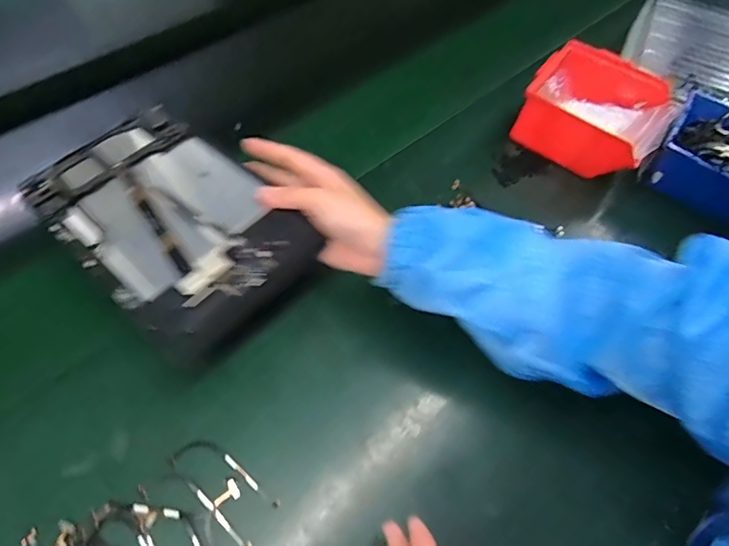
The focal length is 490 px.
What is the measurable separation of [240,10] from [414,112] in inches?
18.87

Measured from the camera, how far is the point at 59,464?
33.1cm

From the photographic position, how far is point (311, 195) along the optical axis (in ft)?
1.234

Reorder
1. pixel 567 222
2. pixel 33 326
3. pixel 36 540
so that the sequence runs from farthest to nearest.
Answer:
pixel 567 222 > pixel 33 326 > pixel 36 540

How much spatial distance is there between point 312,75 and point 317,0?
0.181 meters

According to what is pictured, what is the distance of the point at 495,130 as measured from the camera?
1.838 ft

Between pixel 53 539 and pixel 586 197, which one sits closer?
pixel 53 539

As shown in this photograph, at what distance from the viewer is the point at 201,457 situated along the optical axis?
0.346 metres

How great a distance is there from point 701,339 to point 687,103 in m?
0.356

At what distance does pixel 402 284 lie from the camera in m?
0.371

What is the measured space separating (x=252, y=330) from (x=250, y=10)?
1.025m

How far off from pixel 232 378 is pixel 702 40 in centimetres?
65.6

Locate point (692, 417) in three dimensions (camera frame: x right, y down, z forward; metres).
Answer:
(0.209, 0.092, 0.332)

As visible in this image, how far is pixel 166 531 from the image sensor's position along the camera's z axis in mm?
318

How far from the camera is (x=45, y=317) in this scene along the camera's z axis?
1.239 feet

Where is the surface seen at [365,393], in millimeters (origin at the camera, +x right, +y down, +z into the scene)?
(0, 97, 393)

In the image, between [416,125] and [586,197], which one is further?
[416,125]

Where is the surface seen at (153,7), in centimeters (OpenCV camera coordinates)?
(-47.8, -60.2, 106.8)

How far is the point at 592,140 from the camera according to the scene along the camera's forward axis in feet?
1.668

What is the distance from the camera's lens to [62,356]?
14.41 inches

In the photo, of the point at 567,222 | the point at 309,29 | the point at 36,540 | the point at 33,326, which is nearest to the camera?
the point at 36,540

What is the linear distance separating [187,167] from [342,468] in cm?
27.7
